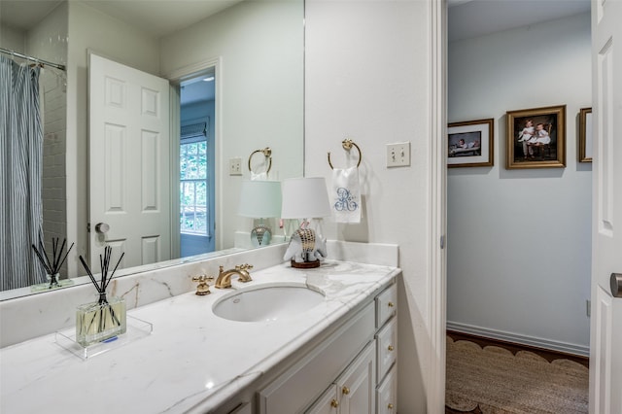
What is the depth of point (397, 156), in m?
1.478
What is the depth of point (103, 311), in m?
0.718
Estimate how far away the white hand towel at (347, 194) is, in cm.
155.5
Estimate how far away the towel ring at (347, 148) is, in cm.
159.0
